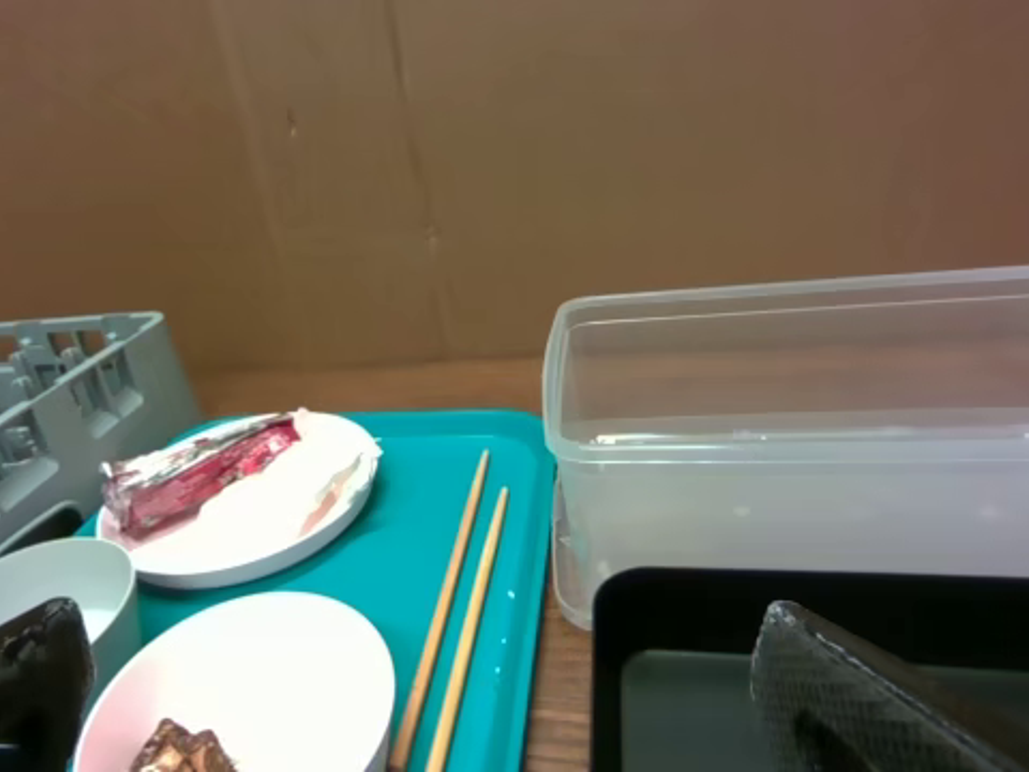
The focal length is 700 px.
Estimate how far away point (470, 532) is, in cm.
40.6
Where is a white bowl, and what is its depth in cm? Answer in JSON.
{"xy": [269, 672], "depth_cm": 31.9}
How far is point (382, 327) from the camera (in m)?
0.647
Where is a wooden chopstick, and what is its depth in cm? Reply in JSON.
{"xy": [498, 517], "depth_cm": 41.1}
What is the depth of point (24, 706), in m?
0.081
